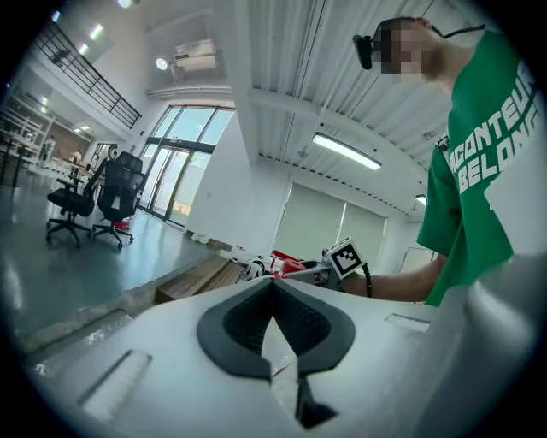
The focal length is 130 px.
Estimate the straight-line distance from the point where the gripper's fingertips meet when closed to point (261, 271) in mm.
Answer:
2531

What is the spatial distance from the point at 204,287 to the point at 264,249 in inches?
73.51

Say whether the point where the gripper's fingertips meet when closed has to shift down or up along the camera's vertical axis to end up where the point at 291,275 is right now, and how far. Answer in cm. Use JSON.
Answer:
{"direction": "down", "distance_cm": 9.3}

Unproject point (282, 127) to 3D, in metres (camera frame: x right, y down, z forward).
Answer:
(0.166, -1.548, 2.004)

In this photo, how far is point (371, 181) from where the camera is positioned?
2.670 metres

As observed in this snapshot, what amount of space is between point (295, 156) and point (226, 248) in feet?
9.095

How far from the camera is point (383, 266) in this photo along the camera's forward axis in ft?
11.164

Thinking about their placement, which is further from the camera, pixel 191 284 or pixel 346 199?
pixel 346 199

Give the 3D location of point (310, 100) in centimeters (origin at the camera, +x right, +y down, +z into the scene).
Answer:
(49.9, -152.3, 134.2)

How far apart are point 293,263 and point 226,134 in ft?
13.621

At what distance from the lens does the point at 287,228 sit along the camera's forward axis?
337.1 cm

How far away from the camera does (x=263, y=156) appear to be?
10.793ft

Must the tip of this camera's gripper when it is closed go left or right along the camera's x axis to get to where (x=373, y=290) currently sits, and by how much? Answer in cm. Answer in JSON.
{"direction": "right", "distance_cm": 23.5}

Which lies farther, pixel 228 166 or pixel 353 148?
pixel 228 166

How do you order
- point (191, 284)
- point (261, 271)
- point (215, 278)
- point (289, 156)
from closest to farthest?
point (191, 284) → point (215, 278) → point (261, 271) → point (289, 156)

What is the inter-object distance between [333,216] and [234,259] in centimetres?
288.1

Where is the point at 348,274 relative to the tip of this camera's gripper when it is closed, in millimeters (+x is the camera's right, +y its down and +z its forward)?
(152, 71, 128)

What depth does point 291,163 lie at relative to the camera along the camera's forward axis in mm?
3246

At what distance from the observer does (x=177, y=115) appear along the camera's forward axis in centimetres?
360.4

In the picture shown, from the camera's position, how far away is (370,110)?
3.664 ft

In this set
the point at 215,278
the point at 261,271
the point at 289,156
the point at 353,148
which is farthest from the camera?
the point at 289,156

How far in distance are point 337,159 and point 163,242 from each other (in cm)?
371.8

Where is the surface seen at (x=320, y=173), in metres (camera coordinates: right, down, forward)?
(1.270, -1.120, 3.223)

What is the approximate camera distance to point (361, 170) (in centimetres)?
241.5

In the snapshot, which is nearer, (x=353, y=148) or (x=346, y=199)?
(x=353, y=148)

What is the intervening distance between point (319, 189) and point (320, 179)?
30.0 cm

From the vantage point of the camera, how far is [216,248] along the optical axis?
2928mm
